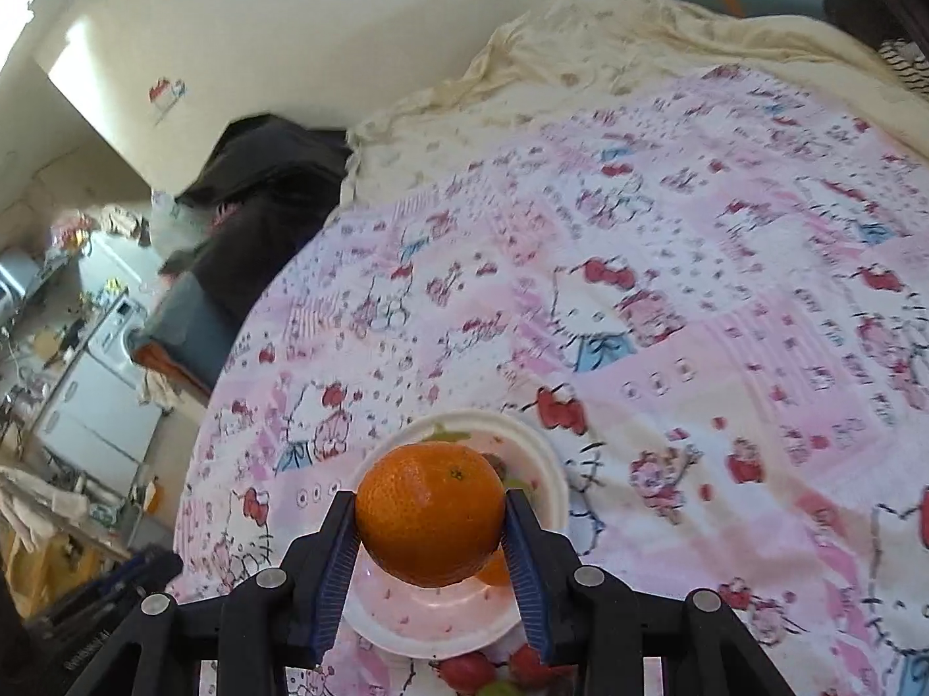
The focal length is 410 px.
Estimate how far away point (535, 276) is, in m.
0.398
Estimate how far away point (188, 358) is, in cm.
55.4
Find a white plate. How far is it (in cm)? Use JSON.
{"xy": [549, 479], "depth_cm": 26.5}
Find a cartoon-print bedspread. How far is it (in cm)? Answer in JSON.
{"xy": [710, 355], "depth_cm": 23.6}
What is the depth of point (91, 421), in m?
1.850
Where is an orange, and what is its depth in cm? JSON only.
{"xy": [430, 514], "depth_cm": 10.0}
